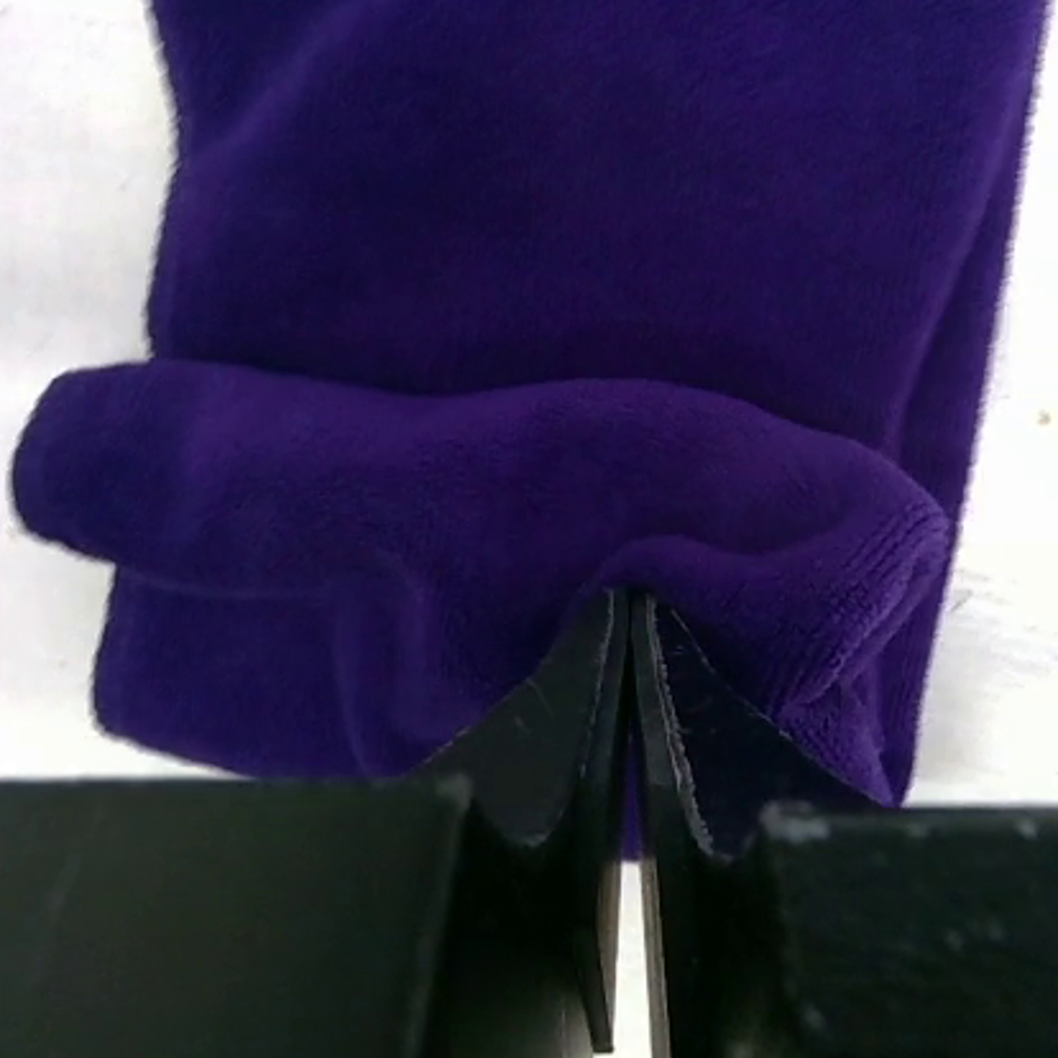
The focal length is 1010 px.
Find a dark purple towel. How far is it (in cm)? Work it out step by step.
Location: (591, 210)
Edge pixels: (151, 299), (989, 334)
Span in the image = √((989 - 151)² + (334 - 299)²) = 839 px
Real span ≈ 14.1 cm
Depth = focal length × real span / span in the image = 1010 × 14.1 / 839 = 17.0 cm
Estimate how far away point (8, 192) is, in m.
0.19
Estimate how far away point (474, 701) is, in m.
0.15
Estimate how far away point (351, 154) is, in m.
0.16
